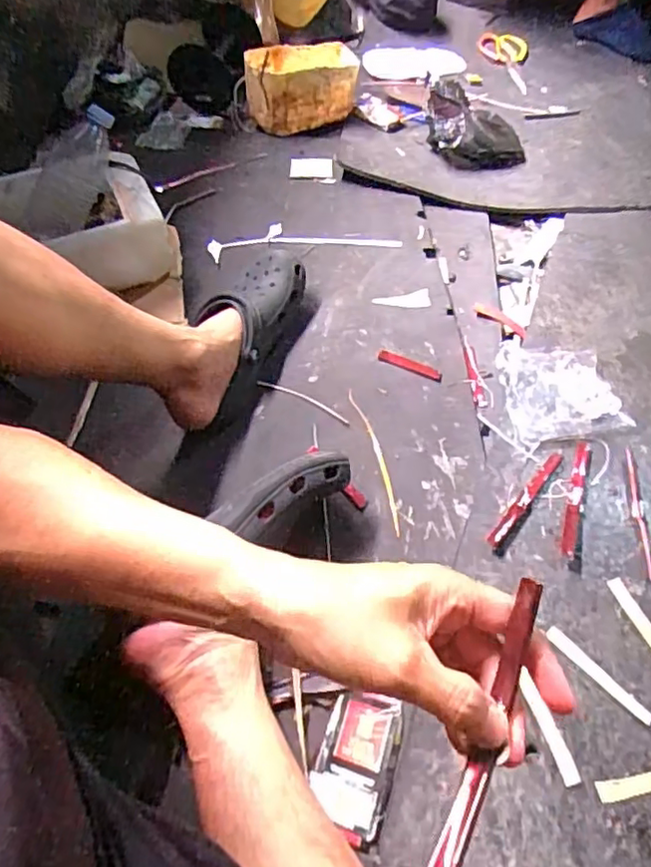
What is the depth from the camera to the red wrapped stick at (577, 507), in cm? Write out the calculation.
Edges: (581, 442), (569, 568)
Actual size across the line of sight ≈ 13.4 cm
Apparent size = √((581 − 569)² + (568 − 442)²) = 127 px
Focal length ≈ 610 px
Depth = focal length × actual size / apparent size = 610 × 13.4 / 127 = 64.4 cm
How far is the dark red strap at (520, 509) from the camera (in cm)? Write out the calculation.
Edges: (560, 453), (490, 548)
Actual size across the line of sight ≈ 12.5 cm
Apparent size = √((560 − 490)² + (548 − 453)²) = 118 px
Depth = focal length × actual size / apparent size = 610 × 12.5 / 118 = 64.6 cm
